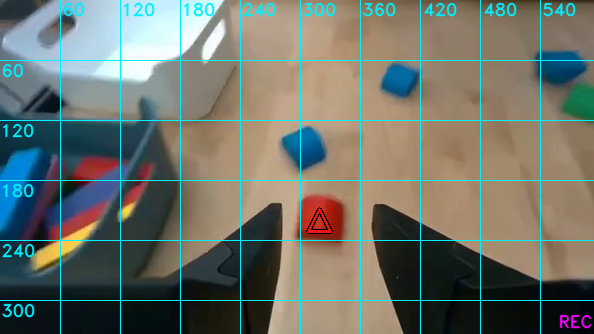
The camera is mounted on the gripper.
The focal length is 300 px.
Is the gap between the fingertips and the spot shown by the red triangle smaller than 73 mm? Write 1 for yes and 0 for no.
0
